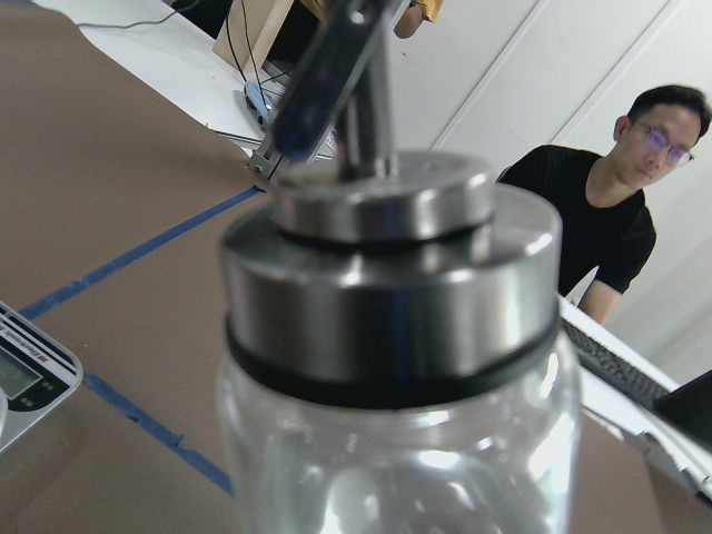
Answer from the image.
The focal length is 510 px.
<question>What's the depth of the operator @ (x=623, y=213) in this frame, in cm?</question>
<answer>Its depth is about 136.8 centimetres.</answer>
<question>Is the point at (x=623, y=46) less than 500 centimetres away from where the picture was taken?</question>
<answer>Yes</answer>
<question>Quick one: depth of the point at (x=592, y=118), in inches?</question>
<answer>About 88.2 inches.</answer>
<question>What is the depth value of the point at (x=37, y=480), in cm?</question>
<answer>26.4 centimetres or so.</answer>
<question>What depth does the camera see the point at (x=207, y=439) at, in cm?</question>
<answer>I'd say 33.7 centimetres.</answer>
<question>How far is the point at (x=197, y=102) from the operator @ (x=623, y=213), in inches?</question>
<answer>I get 43.2 inches.</answer>
